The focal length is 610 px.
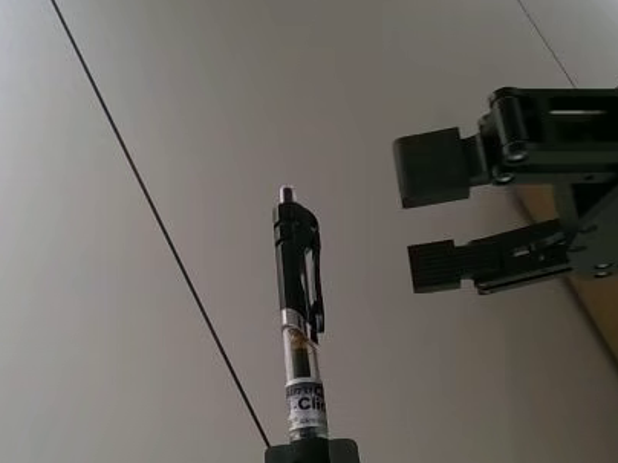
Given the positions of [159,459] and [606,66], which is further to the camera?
[606,66]

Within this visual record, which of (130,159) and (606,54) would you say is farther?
(606,54)

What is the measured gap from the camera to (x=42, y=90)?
0.596 metres

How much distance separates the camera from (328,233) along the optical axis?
2.321ft

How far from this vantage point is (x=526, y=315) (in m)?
0.827

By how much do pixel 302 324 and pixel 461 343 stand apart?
0.595 m

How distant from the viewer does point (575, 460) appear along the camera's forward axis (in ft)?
2.493

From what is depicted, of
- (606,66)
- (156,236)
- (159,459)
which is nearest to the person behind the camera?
(159,459)

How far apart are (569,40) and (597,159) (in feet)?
3.815

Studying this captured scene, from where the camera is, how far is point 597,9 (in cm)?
131.1

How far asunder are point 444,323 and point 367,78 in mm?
353

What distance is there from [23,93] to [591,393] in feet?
2.605

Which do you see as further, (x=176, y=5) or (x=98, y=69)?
(x=176, y=5)

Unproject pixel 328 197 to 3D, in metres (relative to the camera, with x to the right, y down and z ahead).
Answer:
(0.022, -0.040, 0.730)

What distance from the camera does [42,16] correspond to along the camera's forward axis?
2.074 ft

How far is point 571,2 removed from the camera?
1.262 meters

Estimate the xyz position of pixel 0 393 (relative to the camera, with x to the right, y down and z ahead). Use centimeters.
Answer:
(-24.5, 12.9, 46.1)

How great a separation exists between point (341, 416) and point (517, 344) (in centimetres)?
30.3

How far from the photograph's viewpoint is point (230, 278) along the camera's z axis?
2.026 ft

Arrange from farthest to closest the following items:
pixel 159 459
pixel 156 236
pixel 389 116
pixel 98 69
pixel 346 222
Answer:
pixel 389 116, pixel 346 222, pixel 98 69, pixel 156 236, pixel 159 459

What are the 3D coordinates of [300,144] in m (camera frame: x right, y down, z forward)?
(-0.011, -0.105, 0.741)

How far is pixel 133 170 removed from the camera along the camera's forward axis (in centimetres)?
61.2
